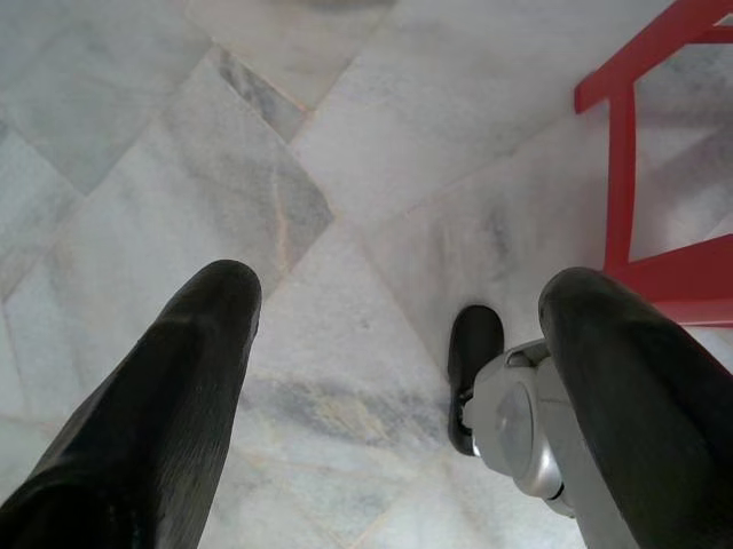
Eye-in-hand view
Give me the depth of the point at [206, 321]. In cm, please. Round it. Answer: 8 centimetres.
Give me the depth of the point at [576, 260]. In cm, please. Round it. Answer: 61 centimetres.
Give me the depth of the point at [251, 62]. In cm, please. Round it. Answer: 69 centimetres.
